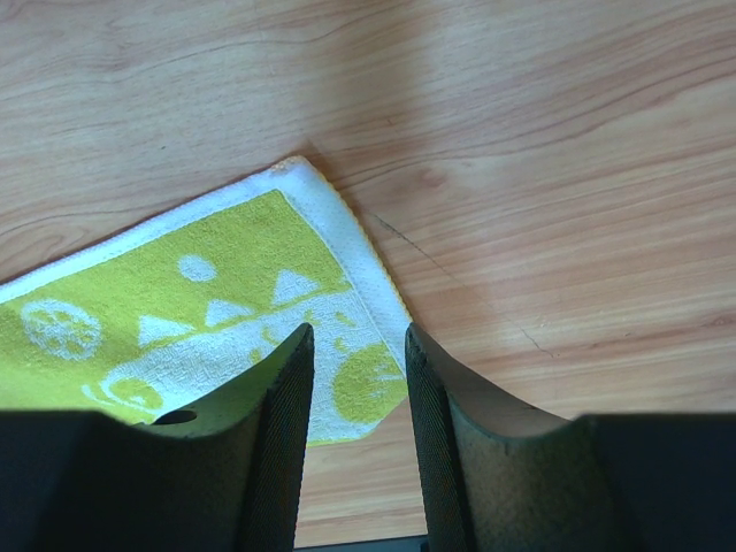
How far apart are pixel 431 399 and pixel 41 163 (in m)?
0.141

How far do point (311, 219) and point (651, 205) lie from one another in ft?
0.395

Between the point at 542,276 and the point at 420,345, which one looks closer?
the point at 420,345

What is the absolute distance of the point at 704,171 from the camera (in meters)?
0.147

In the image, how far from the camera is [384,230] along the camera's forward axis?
16.2cm

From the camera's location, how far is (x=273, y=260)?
0.168 metres

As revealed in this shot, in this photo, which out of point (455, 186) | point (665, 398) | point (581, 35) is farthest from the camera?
point (665, 398)

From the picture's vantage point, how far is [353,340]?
0.648 ft

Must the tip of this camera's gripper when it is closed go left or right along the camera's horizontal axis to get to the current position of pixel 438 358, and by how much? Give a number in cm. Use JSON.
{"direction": "right", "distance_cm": 2.0}

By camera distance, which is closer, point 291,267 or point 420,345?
point 420,345

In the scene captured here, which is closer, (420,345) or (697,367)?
(420,345)

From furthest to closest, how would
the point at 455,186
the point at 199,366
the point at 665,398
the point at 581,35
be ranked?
the point at 665,398
the point at 199,366
the point at 455,186
the point at 581,35

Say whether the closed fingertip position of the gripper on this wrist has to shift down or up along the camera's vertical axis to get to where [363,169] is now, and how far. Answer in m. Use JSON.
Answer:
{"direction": "up", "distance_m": 0.054}

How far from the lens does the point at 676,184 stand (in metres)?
0.150

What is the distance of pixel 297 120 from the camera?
13.3 centimetres

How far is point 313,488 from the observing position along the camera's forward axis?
0.325m

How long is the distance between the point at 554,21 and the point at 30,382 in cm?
26.6

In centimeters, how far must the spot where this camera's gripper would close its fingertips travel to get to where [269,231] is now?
4.9

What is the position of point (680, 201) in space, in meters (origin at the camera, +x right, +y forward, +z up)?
(0.112, 0.155, 0.025)

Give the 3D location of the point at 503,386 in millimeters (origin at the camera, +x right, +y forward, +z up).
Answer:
(74, 235, -60)

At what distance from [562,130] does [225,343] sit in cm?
15.7

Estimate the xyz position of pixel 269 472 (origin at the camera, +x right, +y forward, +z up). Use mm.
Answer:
(-17, 80, -36)

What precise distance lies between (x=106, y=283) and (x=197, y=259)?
0.042 meters

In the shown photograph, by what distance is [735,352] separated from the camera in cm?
21.7

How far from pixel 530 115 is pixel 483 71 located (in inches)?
0.82

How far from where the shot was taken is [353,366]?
208mm

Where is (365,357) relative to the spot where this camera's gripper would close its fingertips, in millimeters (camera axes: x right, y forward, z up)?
(2, 55, -18)
